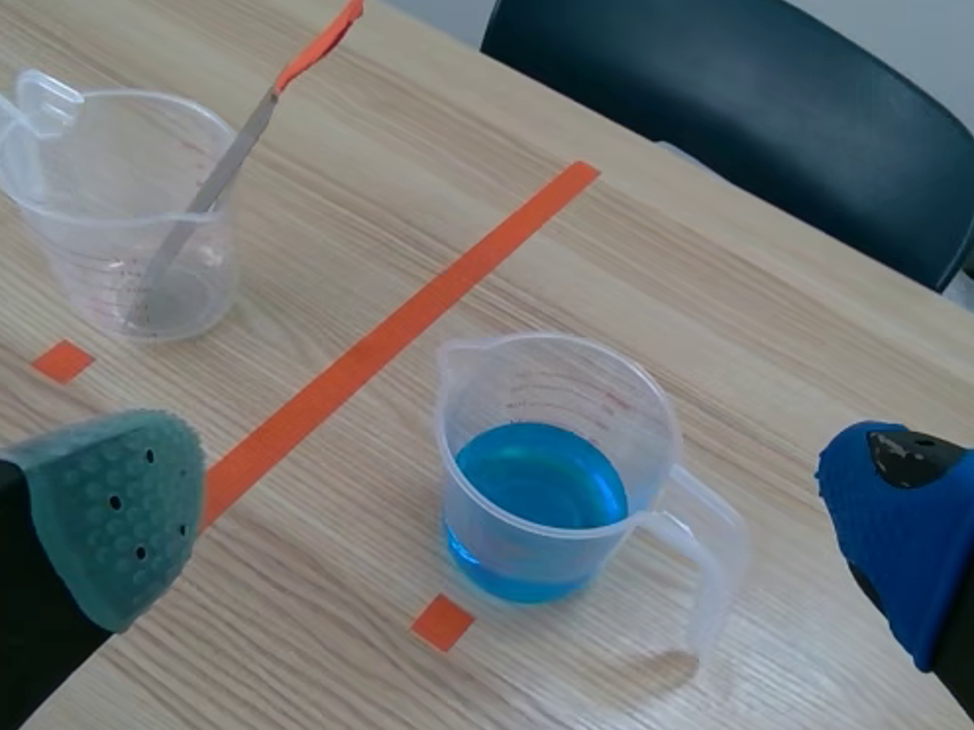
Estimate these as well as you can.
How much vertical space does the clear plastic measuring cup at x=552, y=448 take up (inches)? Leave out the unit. 3.5
